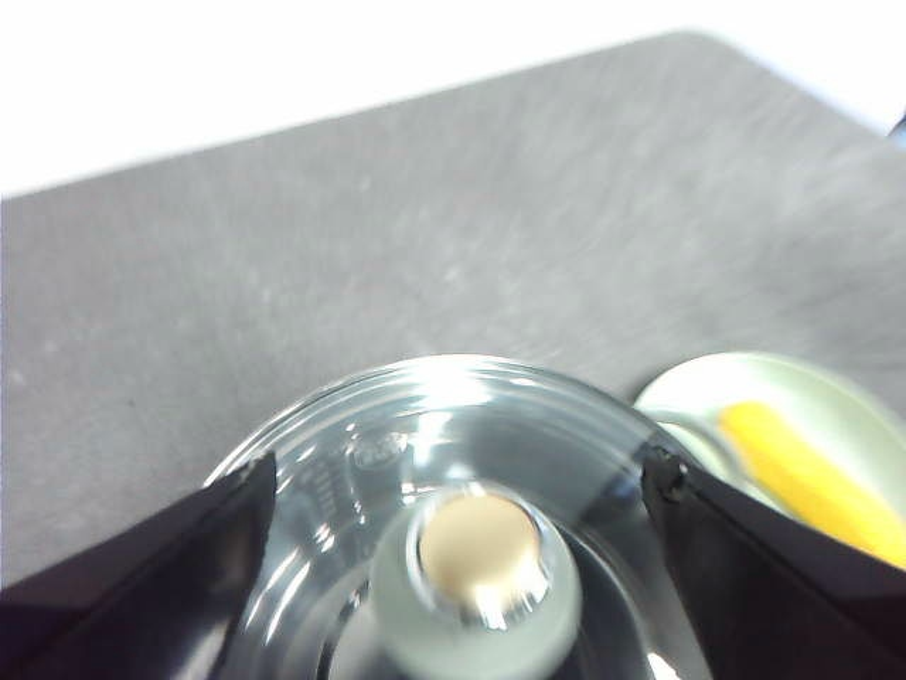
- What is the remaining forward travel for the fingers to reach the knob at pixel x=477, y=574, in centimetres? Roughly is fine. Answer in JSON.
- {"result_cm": 4}
